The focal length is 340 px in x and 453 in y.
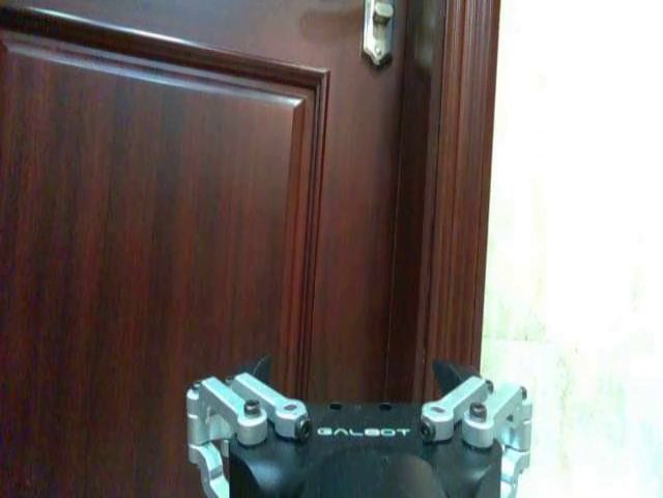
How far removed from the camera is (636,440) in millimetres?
467

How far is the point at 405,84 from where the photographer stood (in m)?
0.503

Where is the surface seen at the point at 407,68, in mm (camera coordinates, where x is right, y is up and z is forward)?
(106, 203, 499)

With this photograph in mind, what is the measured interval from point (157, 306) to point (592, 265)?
0.594 meters

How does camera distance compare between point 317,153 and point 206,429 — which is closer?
point 206,429

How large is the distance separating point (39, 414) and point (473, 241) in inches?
22.56

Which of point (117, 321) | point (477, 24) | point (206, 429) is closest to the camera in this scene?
point (206, 429)

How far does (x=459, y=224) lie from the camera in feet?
1.328

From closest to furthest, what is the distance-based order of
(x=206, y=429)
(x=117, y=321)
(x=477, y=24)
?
(x=206, y=429)
(x=477, y=24)
(x=117, y=321)

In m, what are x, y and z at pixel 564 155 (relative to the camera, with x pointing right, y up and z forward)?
(0.307, 0.098, 0.453)

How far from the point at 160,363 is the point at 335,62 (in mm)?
405

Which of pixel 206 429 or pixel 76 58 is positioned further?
pixel 76 58

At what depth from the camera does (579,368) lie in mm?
453

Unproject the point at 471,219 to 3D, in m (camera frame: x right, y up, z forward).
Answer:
(0.163, 0.030, 0.405)

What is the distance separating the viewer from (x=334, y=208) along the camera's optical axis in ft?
1.641

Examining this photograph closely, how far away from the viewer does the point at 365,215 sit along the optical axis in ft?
1.662

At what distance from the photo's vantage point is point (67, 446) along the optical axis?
1.440 ft

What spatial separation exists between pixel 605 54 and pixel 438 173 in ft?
0.945

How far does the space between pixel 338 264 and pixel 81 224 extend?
0.347 meters

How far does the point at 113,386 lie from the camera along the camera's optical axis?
0.449 metres

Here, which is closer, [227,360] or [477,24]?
[477,24]

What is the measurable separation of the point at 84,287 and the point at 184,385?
0.162 m

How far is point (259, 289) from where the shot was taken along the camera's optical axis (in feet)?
1.583
